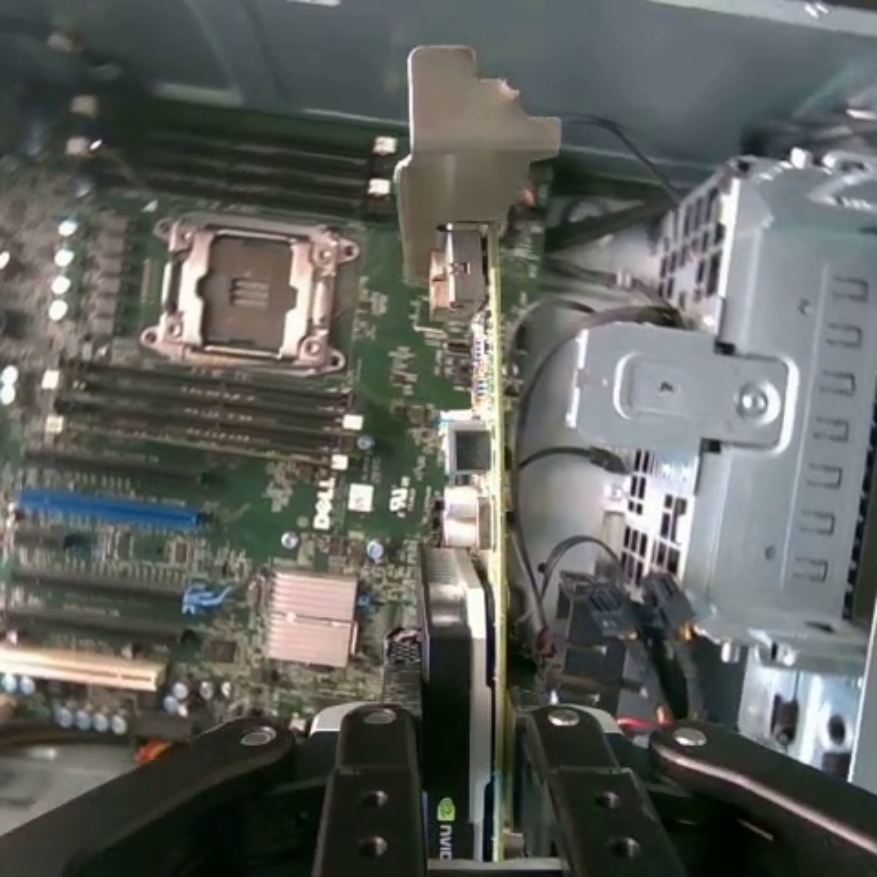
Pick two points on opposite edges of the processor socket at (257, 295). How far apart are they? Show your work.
True size ≈ 8.5 cm
Endpoints: (163, 284), (332, 304)
Size in the image = √((332 - 163)² + (304 - 284)²) = 170 px
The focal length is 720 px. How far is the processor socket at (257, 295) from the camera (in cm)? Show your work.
Depth = focal length · true size / size in the image = 720 · 8.5 / 170 = 36.0 cm
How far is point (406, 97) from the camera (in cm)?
32.8
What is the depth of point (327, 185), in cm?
35.8
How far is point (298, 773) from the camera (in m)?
0.098
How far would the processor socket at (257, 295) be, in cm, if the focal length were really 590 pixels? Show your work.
Depth = focal length · true size / size in the image = 590 · 8.5 / 170 = 29.5 cm
